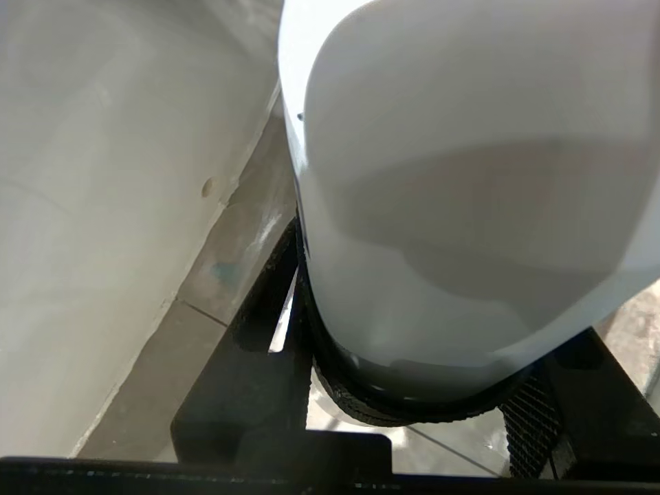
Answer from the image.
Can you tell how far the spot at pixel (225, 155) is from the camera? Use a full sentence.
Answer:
The distance from the camera to the spot at pixel (225, 155) comes out to 37.6 cm.
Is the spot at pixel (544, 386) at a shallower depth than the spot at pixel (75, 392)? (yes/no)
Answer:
Yes
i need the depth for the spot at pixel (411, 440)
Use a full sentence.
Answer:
The spot at pixel (411, 440) is at a depth of 34.7 cm.
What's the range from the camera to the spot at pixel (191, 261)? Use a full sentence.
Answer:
The camera is separated from the spot at pixel (191, 261) by 38.0 cm.
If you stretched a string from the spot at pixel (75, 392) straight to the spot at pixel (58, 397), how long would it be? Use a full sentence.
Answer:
A string stretched from the spot at pixel (75, 392) to the spot at pixel (58, 397) would measure 1.4 cm.
